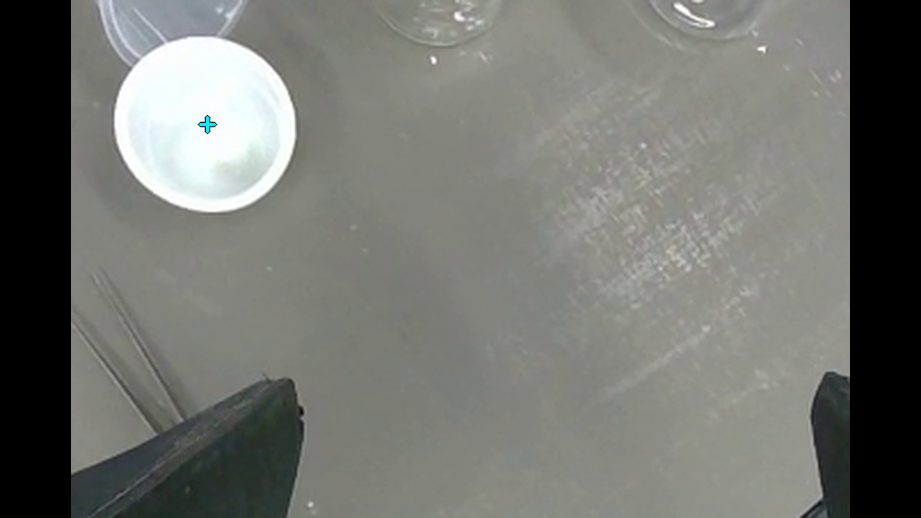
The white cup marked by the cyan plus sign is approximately 45 millimeters in width.
